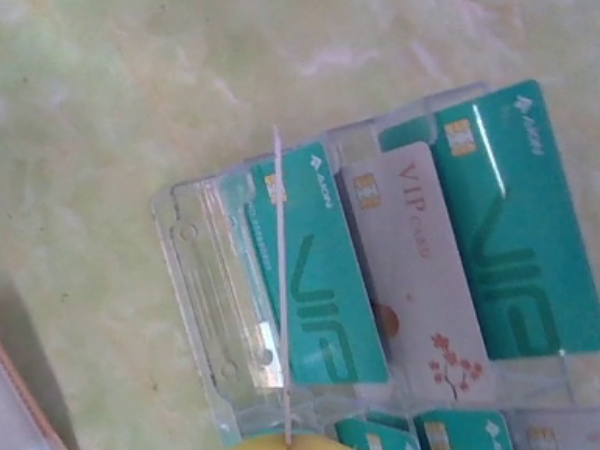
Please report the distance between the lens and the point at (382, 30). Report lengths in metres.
0.296 m from the camera.
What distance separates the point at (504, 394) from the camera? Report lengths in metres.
The camera is 0.200 m from the point at (504, 394).
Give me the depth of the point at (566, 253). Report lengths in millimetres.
188 mm.
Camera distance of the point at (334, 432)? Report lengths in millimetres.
That's 237 mm.
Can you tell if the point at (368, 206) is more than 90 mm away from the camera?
yes
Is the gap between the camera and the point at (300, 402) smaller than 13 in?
yes
